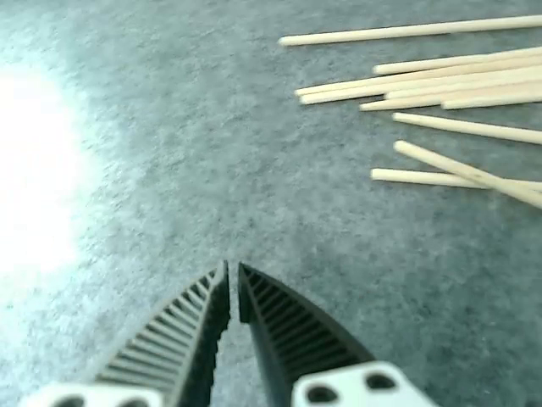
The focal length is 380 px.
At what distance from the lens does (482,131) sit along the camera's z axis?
0.185m

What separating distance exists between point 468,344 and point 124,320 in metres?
0.154

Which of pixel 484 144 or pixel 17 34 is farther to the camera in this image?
pixel 17 34

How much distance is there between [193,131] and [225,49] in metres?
0.069

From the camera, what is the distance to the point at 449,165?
17.7cm

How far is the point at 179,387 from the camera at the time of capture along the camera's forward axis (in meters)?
0.076

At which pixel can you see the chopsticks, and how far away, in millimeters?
(457, 85), 198 millimeters

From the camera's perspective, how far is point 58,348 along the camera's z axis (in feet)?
0.626

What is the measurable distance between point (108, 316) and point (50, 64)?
22.8 cm

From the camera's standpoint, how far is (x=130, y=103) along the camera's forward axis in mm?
263

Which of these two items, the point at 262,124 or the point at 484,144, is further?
the point at 262,124

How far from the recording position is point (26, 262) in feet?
0.725

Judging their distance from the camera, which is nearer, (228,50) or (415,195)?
(415,195)

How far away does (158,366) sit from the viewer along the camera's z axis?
82mm

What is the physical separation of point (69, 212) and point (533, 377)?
0.795ft

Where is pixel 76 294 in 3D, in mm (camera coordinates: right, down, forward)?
(-102, 47, 203)

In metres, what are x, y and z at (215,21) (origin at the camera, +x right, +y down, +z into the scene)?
(-0.039, -0.134, 0.281)

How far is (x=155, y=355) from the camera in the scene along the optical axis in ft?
0.282
